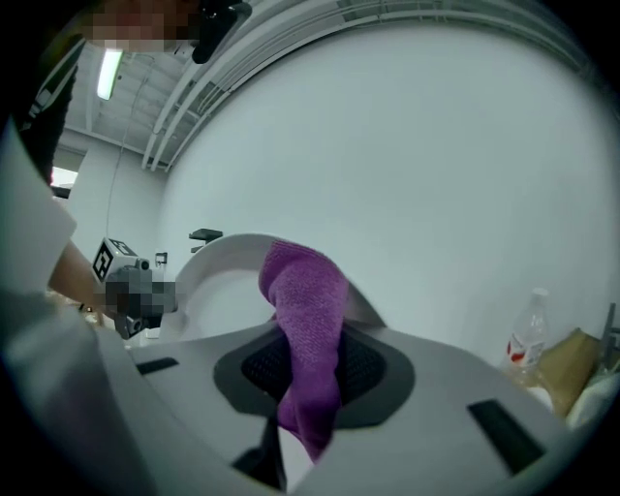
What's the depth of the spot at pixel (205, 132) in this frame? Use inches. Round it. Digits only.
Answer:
39
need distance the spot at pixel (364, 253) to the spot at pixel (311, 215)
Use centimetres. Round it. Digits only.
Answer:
17
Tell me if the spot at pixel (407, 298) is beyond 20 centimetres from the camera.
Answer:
Yes
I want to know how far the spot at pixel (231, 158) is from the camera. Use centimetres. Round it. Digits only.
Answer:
62
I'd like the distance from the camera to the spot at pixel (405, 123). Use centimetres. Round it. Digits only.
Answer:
29
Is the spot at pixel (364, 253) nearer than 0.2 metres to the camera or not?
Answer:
No
